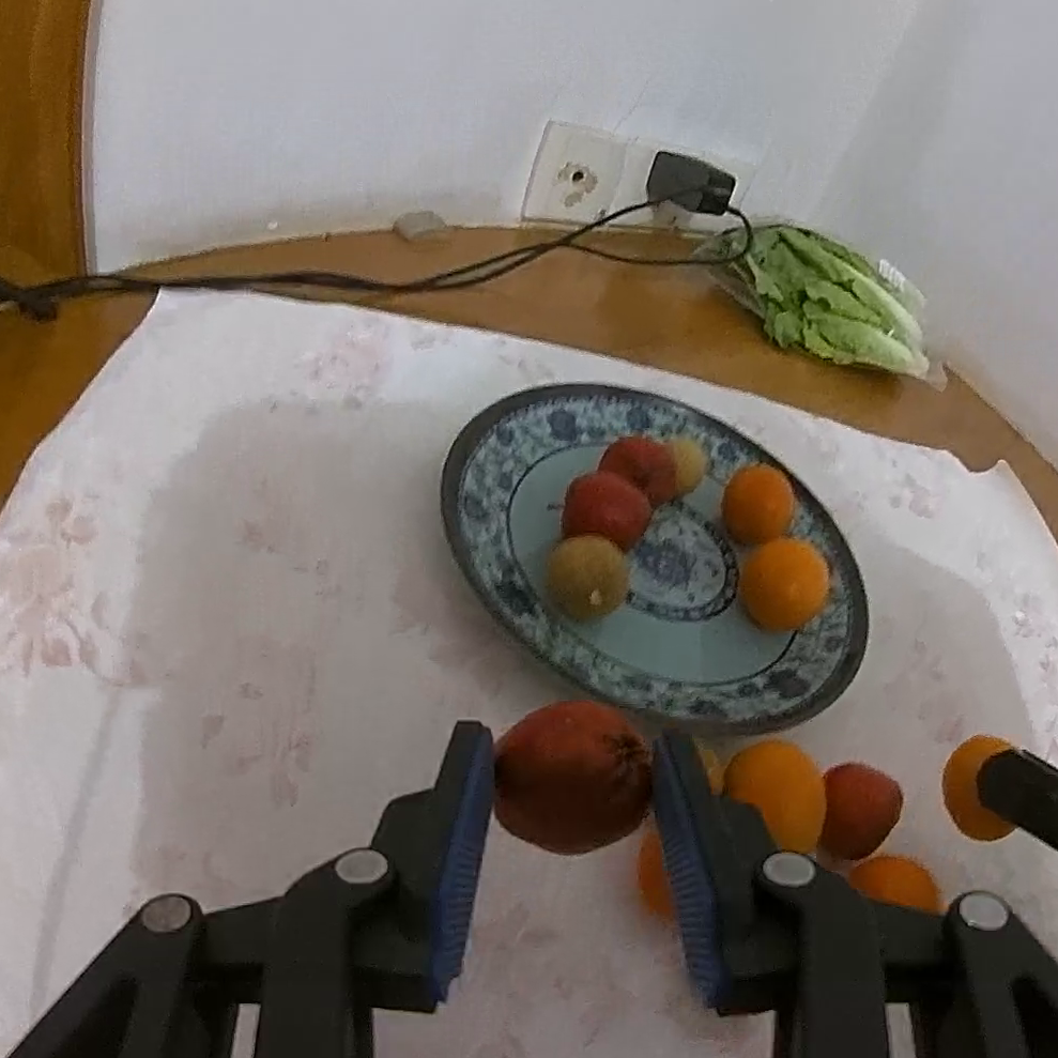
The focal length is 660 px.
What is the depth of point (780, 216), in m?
0.645
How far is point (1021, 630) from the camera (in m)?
0.309
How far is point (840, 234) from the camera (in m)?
0.659
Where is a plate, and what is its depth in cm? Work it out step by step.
Pixel: (477, 465)
Opposite edges: (468, 423), (843, 693)
Span in the image = sqrt((843 - 468)^2 + (693 - 423)^2) = 462 px
Actual span ≈ 17.2 cm
Distance = focal length * actual span / span in the image = 660 * 17.2 / 462 = 24.6 cm
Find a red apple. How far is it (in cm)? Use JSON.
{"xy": [573, 778], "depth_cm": 10.7}
